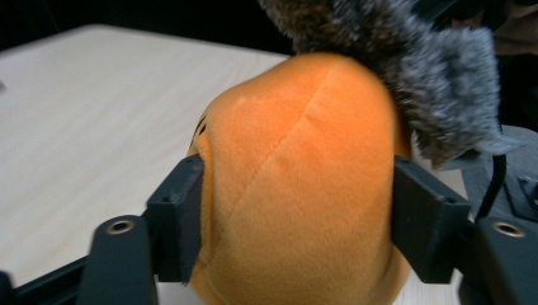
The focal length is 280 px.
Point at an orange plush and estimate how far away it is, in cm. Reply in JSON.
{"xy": [301, 136], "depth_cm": 7.5}
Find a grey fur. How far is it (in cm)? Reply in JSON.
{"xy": [434, 65], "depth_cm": 10.8}
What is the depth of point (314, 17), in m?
0.114
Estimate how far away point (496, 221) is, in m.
0.064
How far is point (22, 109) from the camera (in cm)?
29.1
